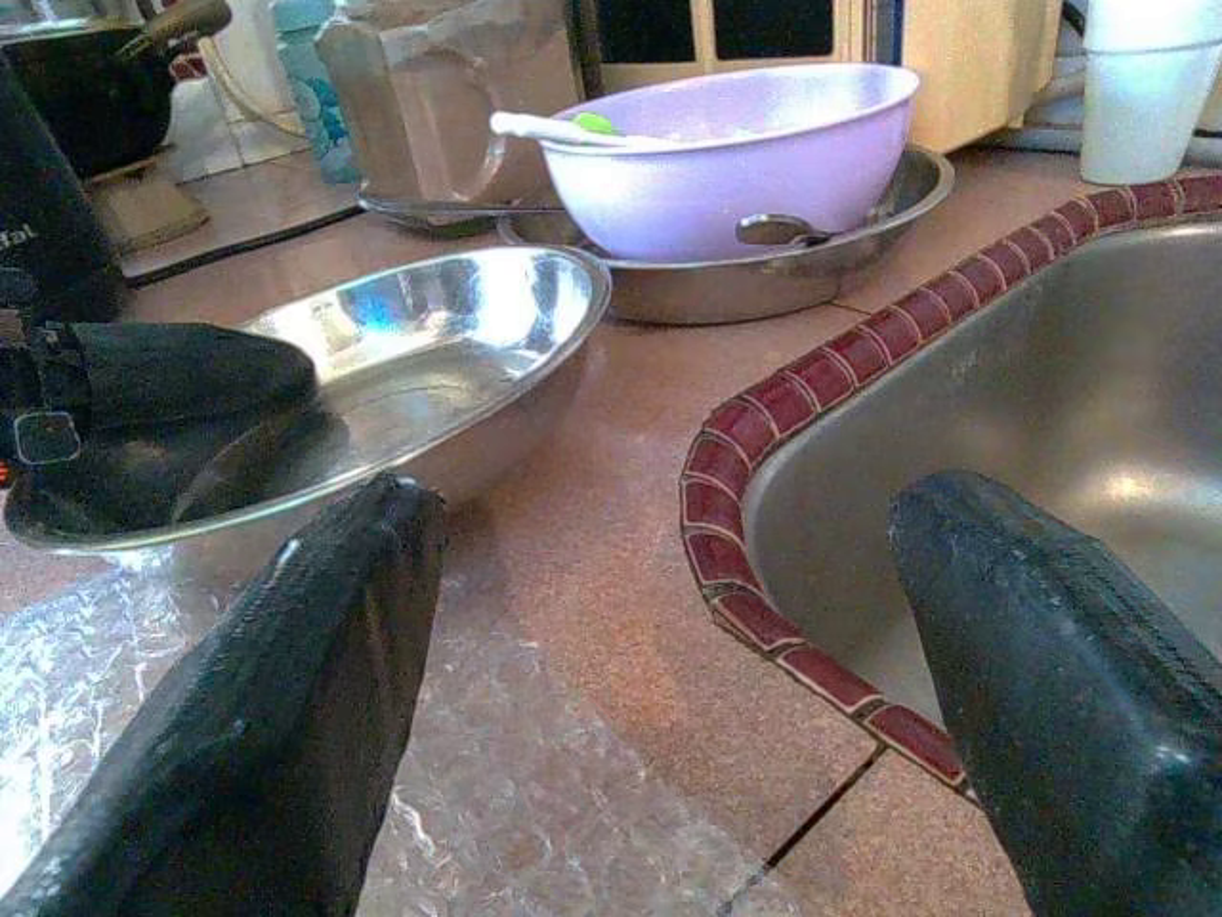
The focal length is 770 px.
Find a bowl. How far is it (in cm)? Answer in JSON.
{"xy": [804, 138], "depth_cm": 24.1}
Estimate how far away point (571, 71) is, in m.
0.41
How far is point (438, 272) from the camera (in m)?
0.27
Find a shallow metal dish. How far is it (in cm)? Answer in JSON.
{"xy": [770, 285], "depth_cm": 26.0}
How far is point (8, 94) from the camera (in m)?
0.35
